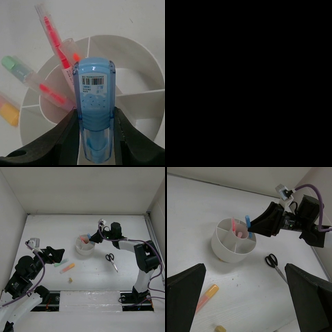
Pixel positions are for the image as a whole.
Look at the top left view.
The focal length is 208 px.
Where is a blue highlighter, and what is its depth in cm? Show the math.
Pixel: (95, 101)
Edge pixels: (77, 110), (114, 110)
Span in pixels = 114 − 77 = 37 px
True span ≈ 2.4 cm
Depth = focal length × true span / span in pixels = 208 × 2.4 / 37 = 13.5 cm
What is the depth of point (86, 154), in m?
0.158
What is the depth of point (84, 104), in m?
0.133
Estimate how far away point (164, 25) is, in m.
0.305
